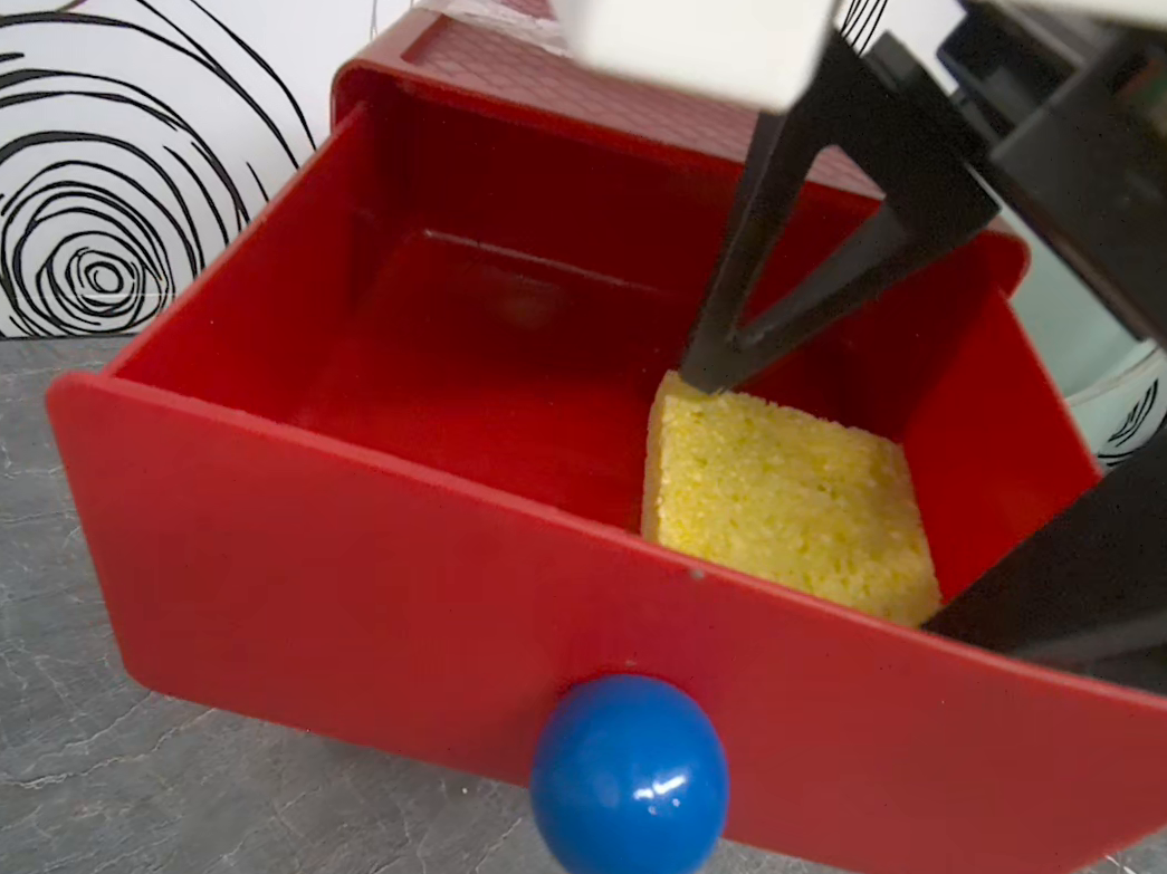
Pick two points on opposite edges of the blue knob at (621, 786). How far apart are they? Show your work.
Real size ≈ 2.7 cm
Edges: (531, 786), (727, 786)
Apparent size = 727 - 531 = 196 px
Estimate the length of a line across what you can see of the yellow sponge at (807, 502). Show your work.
Real size ≈ 7.5 cm
Edges: (648, 451), (926, 541)
Apparent size = √((926 - 648)² + (541 - 451)²) = 292 px
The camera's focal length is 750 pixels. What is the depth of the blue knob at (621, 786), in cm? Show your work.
Depth = focal length × real size / apparent size = 750 × 2.7 / 196 = 10.3 cm
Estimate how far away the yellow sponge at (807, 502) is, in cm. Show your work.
Depth = focal length × real size / apparent size = 750 × 7.5 / 292 = 19.3 cm
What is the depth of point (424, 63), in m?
0.214
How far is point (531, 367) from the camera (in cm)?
24.0
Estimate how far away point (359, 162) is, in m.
0.211
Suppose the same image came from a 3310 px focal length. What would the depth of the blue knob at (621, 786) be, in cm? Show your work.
Depth = focal length × real size / apparent size = 3310 × 2.7 / 196 = 45.6 cm
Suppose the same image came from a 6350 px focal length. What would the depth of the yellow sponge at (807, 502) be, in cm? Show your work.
Depth = focal length × real size / apparent size = 6350 × 7.5 / 292 = 163.1 cm
